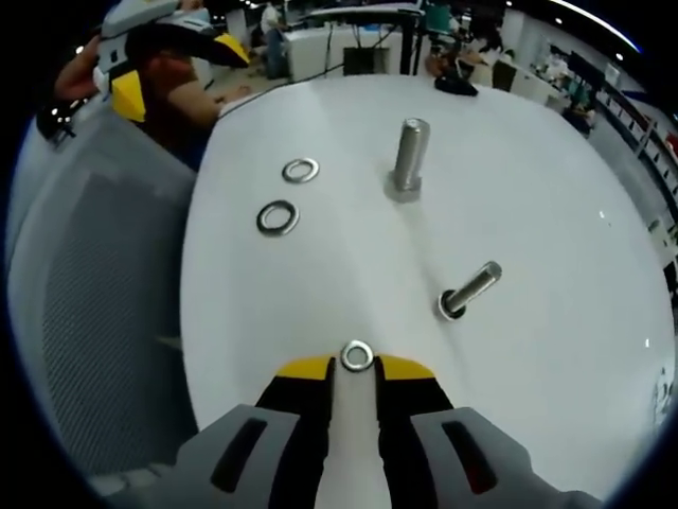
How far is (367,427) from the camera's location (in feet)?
0.336

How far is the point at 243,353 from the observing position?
12.5 cm

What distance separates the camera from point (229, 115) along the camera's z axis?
293 mm

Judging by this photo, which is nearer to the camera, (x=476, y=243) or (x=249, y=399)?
(x=249, y=399)

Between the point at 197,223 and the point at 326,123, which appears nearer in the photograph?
the point at 197,223

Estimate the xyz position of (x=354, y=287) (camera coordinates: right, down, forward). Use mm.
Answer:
(5, 18, 144)

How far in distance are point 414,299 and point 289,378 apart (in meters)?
0.092

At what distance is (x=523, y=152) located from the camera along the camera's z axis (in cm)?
23.3

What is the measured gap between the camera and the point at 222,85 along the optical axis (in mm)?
2870

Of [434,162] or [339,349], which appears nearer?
[339,349]

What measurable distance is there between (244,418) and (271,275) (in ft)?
0.353

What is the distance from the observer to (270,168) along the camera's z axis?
0.206 metres

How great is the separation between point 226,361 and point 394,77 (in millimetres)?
541

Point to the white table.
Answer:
[551,191]

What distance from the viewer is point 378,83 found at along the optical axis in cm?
33.3

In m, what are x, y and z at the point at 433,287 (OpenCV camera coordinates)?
(0.058, 0.019, 0.142)

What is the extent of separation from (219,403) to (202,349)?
4.0 centimetres

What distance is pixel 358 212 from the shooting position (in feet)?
0.569
